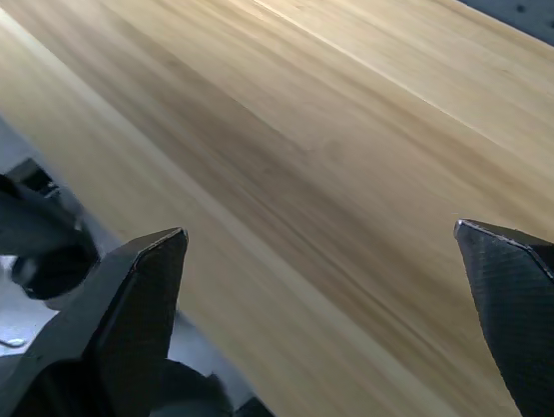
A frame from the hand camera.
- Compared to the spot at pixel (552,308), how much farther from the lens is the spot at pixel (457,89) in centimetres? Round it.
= 19
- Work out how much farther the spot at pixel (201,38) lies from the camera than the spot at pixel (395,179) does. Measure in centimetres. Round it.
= 7
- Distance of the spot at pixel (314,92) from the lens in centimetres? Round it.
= 25
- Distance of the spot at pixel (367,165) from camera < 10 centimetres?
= no
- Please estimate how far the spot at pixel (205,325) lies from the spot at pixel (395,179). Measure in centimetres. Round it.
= 13
